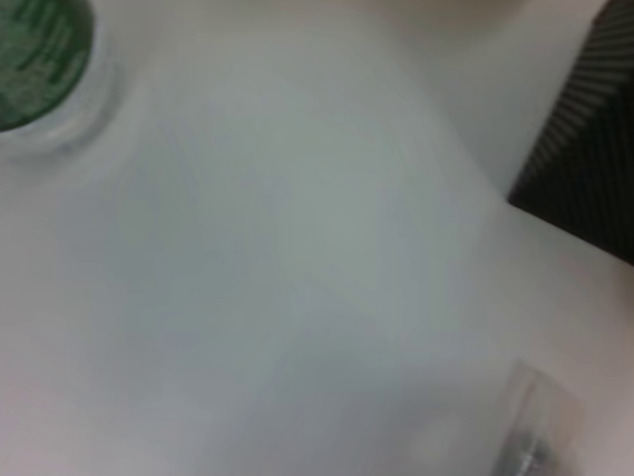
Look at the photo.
In the real scene, the spot at pixel (348, 244) and the spot at pixel (132, 366) are separated by 7 centimetres, point to point.
The distance between the camera and the spot at pixel (132, 366) comes out to 20 centimetres.
Between the spot at pixel (331, 142) and the spot at pixel (45, 253), the distance is 9 centimetres.
In camera coordinates, the spot at pixel (45, 253) has a depth of 21 centimetres.
The depth of the spot at pixel (525, 231) is 21 centimetres.
